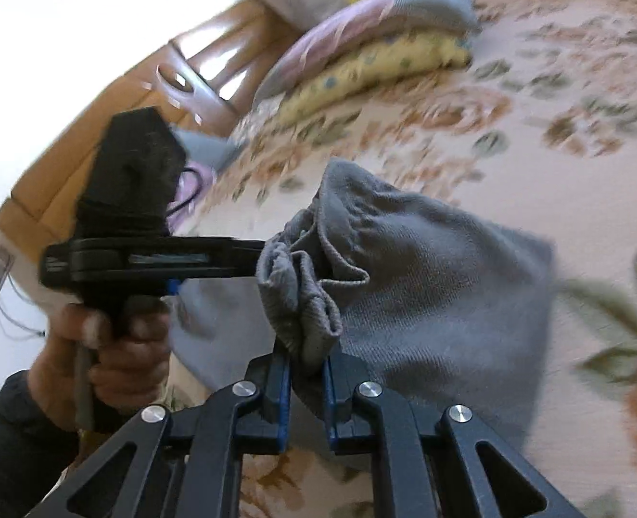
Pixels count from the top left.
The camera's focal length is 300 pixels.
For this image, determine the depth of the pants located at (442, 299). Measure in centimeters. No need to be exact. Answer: 14 cm
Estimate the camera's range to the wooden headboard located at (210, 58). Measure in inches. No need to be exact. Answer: 42 in
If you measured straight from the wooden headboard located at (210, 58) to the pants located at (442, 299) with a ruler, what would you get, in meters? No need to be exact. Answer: 1.42 m
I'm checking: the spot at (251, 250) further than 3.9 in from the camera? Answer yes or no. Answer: yes
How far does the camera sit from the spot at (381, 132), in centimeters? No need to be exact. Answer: 43 cm
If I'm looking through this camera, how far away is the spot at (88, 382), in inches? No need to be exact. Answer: 5 in
